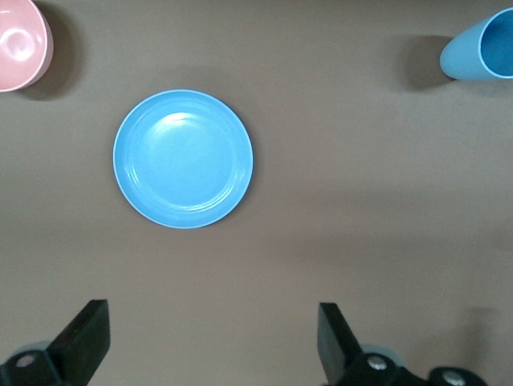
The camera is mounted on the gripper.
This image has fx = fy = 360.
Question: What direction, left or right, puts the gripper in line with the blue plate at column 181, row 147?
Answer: left

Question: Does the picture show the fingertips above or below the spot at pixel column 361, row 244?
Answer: below

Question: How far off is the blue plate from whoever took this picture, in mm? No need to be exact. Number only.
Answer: 520

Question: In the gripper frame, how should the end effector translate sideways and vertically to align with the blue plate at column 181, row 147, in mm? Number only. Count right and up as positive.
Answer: [-72, 66]

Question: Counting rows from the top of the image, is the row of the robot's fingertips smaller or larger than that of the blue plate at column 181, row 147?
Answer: larger

